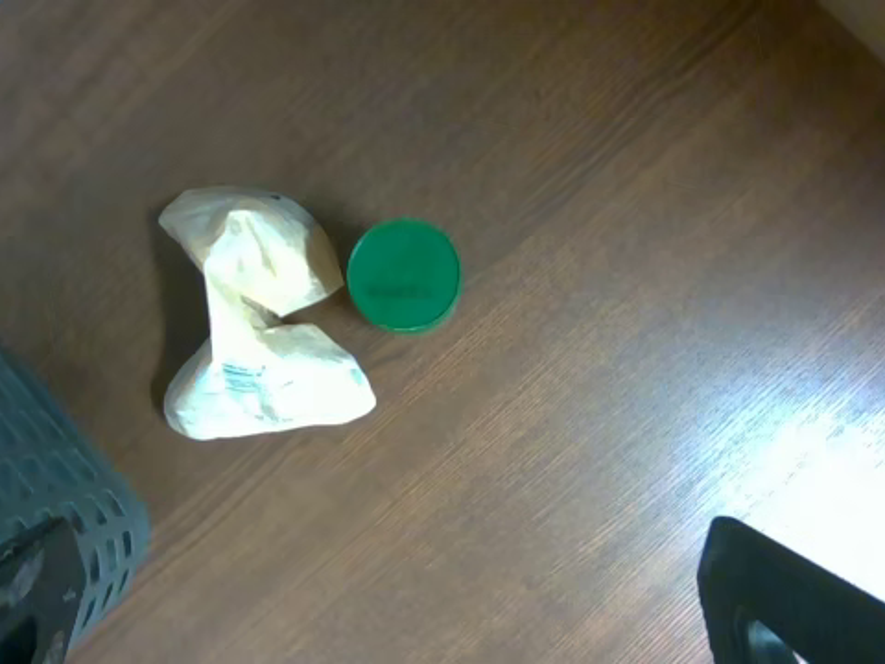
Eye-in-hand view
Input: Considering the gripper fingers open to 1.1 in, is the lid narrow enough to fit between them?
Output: no
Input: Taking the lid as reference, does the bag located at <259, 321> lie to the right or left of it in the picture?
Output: left
